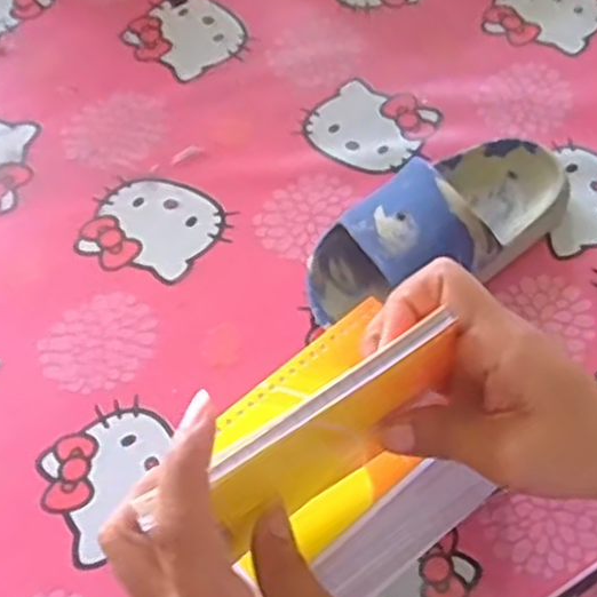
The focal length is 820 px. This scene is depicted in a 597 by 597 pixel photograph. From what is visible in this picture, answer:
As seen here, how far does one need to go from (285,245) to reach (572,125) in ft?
0.690

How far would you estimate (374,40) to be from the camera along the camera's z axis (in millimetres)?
605

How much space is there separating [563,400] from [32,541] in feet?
0.956

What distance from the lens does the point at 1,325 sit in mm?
517

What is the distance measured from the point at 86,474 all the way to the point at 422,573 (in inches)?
7.47

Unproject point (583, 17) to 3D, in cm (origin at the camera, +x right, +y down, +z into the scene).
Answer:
(20.9, -20.4, 59.4)

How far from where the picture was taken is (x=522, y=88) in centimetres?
56.5

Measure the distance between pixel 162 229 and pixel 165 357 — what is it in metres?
0.090

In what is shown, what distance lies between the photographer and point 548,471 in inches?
11.84

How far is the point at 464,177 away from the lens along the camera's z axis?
0.511m

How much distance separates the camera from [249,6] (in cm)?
63.4

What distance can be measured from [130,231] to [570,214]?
276 millimetres

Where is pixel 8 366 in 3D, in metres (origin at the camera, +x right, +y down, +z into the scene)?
(-0.165, 0.041, 0.503)

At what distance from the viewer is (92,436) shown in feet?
1.548

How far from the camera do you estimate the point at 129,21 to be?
0.639m

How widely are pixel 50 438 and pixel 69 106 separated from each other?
0.245m

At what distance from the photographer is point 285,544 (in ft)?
1.018

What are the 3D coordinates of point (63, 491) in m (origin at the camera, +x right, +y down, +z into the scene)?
(-0.124, 0.104, 0.456)
